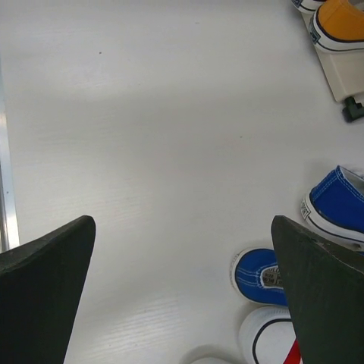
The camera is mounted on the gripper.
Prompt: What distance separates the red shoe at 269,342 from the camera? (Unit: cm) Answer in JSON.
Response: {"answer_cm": 32.0}

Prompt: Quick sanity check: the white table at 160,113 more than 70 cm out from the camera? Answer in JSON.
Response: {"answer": false}

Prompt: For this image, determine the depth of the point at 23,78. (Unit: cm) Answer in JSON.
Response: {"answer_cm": 39.1}

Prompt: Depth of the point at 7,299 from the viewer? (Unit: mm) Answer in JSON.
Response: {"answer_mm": 78}

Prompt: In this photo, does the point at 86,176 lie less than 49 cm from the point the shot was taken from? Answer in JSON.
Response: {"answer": true}

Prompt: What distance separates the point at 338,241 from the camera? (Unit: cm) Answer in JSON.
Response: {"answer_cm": 37.9}

